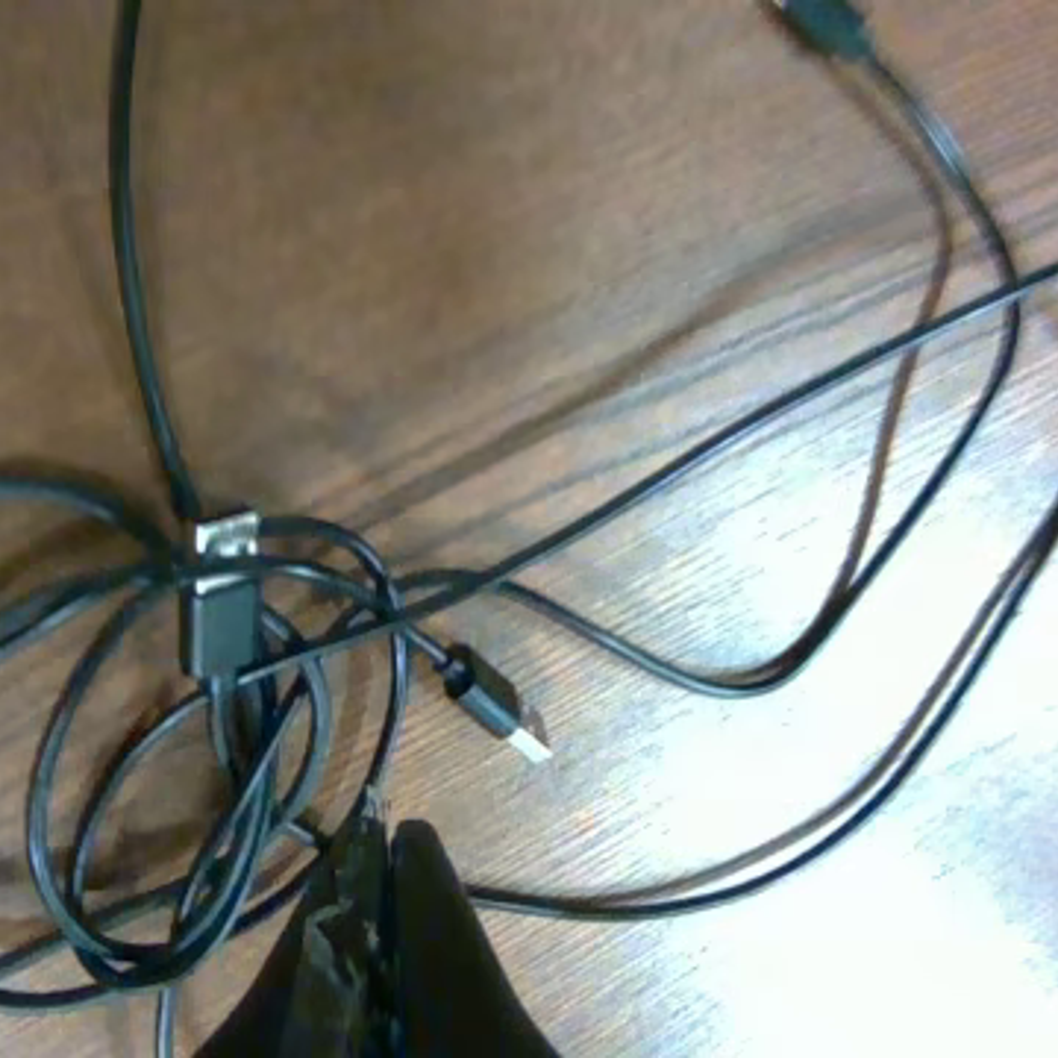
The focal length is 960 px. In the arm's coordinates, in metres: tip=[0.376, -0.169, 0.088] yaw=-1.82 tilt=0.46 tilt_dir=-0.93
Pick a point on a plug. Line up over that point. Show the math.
Plug: pixel (480, 689)
Spot straight below the gripper: (263, 661)
Error right in the image ≈ 0.045 m
Error up in the image ≈ -0.010 m
Image right, in the arm's axes = (cos(yaw), sin(yaw)) = (cos(-1.82), sin(-1.82)) = (-0.247, -0.969)
Image up, in the arm's axes = (-sin(yaw), cos(yaw)) = (0.969, -0.247)
Move = error right × image right + error up × image up = 0.045 × (-0.247, -0.969) + (-0.010) × (0.969, -0.247) = (-0.021, -0.041) m
Goal = tip + move = (0.376, -0.169) + (-0.021, -0.041) = (0.355, -0.210) m
Distance to move = √((-0.021)² + (-0.041)²) = 0.046 m
Lined up to begin with (within 0.02 m)? 0.046 ≥ 0.02, so no
